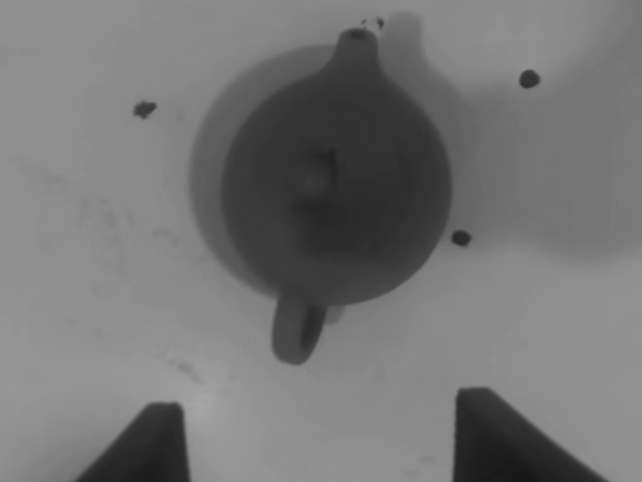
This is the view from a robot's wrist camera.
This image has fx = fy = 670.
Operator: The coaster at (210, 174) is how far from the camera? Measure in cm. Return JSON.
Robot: {"estimate_cm": 30.4}
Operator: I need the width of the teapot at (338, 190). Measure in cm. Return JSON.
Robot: {"estimate_cm": 8.3}
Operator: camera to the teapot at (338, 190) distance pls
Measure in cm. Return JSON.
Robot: {"estimate_cm": 22.7}
